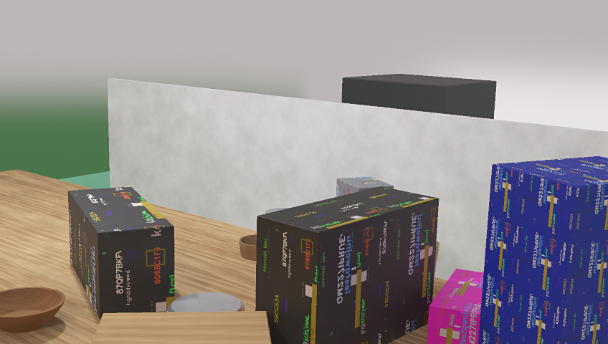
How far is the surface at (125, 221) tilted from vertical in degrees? 90
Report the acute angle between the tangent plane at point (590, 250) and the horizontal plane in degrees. 90
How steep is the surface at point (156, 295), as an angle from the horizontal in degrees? 90
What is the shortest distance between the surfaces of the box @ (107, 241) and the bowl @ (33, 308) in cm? 3.5
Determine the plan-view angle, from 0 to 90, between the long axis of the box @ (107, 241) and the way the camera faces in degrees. 26
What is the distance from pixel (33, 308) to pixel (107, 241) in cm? 12.6
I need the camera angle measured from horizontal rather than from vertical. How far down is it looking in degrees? 11
